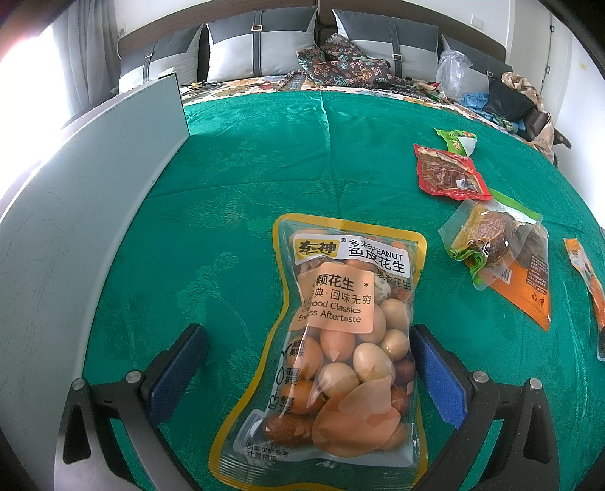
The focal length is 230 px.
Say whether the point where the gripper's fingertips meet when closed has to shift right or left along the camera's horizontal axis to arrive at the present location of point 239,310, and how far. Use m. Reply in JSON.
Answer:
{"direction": "left", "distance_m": 0.035}

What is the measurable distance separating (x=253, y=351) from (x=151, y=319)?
0.07 meters

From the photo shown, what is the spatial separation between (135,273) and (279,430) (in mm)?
140

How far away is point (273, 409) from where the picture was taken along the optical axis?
7.1 cm

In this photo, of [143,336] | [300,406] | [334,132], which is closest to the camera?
[300,406]

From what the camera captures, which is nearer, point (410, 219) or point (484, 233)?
point (484, 233)

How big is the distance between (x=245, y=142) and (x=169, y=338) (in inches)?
8.48

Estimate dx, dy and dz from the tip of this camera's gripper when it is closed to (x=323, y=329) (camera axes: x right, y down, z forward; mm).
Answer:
(7, -8, -46)

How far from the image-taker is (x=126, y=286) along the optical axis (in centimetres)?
12.6

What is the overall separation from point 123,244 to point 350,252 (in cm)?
17.5

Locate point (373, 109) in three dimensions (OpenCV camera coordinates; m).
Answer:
(0.113, -0.246, 0.312)

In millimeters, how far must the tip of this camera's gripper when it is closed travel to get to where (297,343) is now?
48

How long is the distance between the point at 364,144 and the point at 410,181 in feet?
0.25

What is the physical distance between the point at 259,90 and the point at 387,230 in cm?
78.9

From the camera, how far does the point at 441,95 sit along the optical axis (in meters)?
0.72

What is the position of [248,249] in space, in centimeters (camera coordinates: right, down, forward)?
(-3.5, -0.6, 14.4)

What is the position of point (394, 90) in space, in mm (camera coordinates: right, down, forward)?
(350, -662, 681)

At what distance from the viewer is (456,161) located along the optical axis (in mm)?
202

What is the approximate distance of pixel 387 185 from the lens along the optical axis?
183 mm

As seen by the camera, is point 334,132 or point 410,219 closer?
point 410,219

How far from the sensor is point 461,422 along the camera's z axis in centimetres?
4.4

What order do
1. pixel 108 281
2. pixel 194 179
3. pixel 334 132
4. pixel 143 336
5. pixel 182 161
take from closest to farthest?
pixel 143 336
pixel 108 281
pixel 194 179
pixel 182 161
pixel 334 132

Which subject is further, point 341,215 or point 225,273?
point 341,215

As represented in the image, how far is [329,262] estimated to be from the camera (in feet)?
0.34

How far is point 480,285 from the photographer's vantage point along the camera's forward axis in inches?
4.76

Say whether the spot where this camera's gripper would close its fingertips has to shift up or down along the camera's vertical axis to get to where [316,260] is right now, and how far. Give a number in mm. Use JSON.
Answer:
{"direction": "up", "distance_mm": 34}

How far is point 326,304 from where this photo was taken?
9.1cm
